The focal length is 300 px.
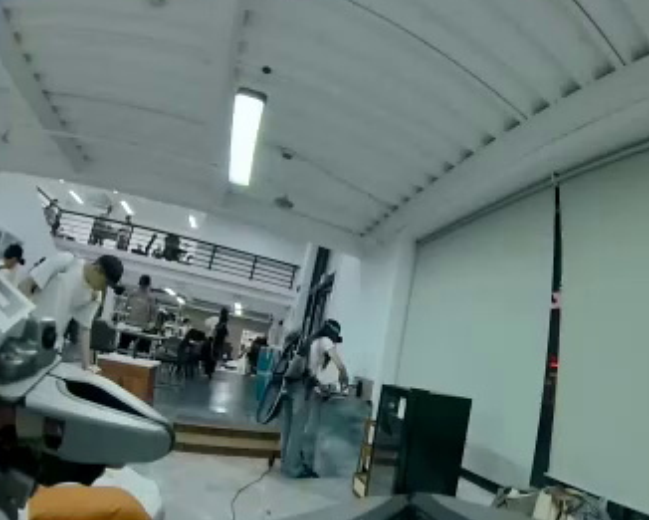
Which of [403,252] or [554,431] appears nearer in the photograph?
[554,431]

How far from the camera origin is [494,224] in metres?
2.049

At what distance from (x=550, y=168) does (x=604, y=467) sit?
1.750 metres

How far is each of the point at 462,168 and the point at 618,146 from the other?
114.0 centimetres

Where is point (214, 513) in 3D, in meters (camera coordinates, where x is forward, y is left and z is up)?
(1.504, 0.815, -1.494)

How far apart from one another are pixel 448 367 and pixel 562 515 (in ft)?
4.422

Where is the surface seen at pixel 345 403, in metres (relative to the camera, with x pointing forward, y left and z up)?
(2.514, -0.142, -1.271)

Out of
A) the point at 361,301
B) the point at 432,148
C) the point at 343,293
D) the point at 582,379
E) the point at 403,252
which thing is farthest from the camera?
the point at 343,293

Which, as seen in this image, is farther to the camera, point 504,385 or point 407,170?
point 407,170

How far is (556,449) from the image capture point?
102.8 cm

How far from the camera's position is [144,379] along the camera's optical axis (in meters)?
2.775

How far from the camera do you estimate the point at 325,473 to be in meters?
2.279

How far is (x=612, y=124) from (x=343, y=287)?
142.31 inches

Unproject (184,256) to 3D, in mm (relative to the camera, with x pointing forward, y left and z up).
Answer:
(7293, 3279, 189)

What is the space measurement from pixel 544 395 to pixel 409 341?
4.929ft

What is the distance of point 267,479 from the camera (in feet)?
6.958

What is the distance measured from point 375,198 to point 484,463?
2564 mm

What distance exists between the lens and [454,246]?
96.36 inches

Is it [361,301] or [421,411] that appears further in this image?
[361,301]

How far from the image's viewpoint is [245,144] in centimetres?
220.7

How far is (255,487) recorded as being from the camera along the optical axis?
6.402 ft

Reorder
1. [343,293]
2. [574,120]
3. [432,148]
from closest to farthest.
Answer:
[574,120], [432,148], [343,293]

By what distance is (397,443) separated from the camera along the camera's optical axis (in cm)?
121.4
